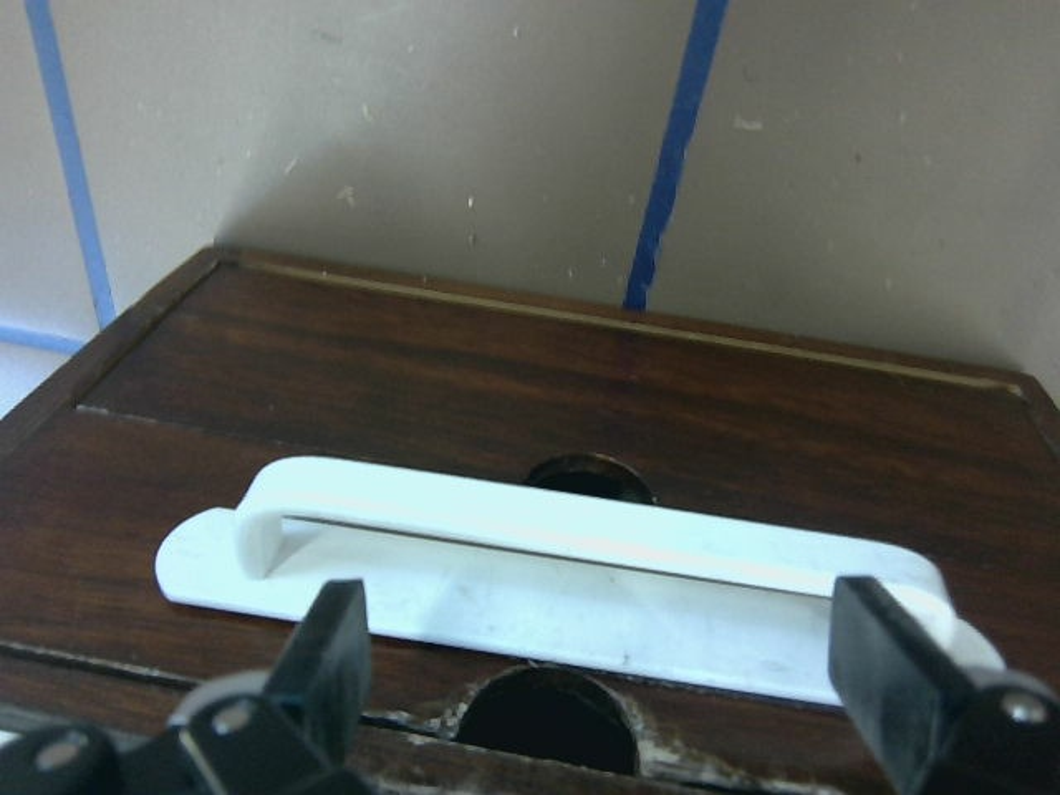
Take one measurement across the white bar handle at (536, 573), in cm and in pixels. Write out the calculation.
True span ≈ 20.8 cm
Endpoints: (190, 518), (993, 646)
Span in the image = √((993 - 190)² + (646 - 518)²) = 813 px
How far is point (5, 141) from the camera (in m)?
0.317
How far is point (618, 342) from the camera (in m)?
0.304
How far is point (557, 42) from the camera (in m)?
0.265
